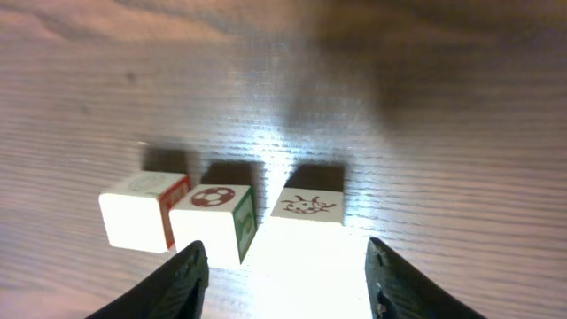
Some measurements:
How far do the fingertips need to slide left or right to match up with the ball-marked block @ column 213, row 221?
1: 0.03 m to the left
2: 0.03 m to the right

1

How far should you strafe to line up with the plain-topped block @ column 137, row 217?
1: 0.07 m to the right
2: 0.07 m to the left

2

Does the TCP fall short of the plain-topped block @ column 137, row 217 after 0.02 m along its heading?
1: Yes
2: No

1

From fingertips to the bug-marked block @ column 305, row 206, what's the distance?
1: 0.29 m
2: 0.04 m
3: 0.08 m
4: 0.15 m

2

Give the along-axis distance from the fingertip plane to the ball-marked block @ column 213, row 221.
1: 0.04 m
2: 0.06 m
3: 0.01 m
4: 0.02 m

1

